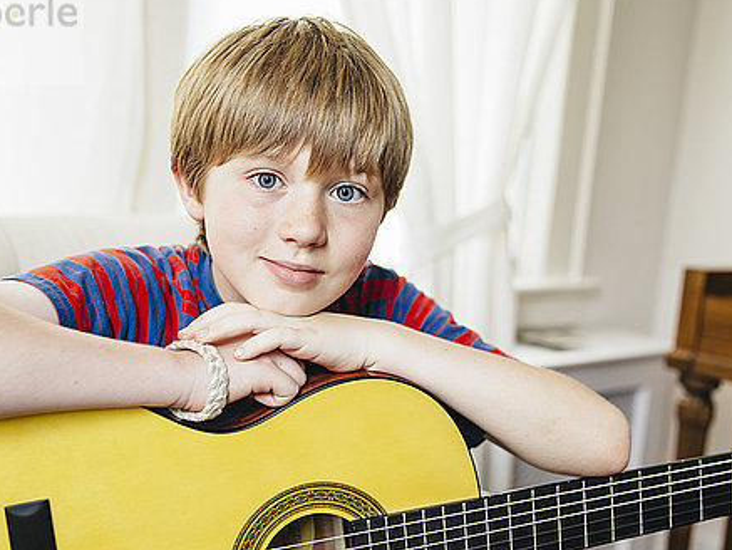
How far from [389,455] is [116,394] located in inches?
11.3

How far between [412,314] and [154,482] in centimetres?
46

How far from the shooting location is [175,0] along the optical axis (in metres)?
1.67

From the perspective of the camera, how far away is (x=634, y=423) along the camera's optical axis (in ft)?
7.32

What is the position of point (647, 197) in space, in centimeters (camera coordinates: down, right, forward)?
(-23, 82, 249)

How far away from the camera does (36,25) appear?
146 cm

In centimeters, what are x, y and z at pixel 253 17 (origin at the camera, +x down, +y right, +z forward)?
(-52, -23, 173)

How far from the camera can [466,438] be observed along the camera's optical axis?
0.97 meters

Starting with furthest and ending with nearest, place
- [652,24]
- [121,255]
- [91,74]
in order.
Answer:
[652,24], [91,74], [121,255]

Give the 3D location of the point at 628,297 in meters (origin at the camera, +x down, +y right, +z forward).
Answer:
(0.07, 0.78, 2.53)

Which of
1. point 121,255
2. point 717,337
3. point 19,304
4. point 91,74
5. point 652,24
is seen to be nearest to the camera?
point 19,304

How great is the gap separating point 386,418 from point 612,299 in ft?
5.72

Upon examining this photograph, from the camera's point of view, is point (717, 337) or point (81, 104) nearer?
point (81, 104)

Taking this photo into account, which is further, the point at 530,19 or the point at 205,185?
the point at 530,19

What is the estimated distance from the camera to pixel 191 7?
1.69 m

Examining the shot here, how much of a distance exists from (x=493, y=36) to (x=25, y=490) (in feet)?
4.86

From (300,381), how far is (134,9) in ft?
3.24

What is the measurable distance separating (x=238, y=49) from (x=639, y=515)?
0.69 meters

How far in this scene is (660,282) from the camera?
2596 millimetres

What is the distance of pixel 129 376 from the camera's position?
76cm

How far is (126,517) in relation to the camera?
0.75 metres

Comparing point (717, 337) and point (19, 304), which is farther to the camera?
point (717, 337)

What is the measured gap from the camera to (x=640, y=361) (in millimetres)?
2172
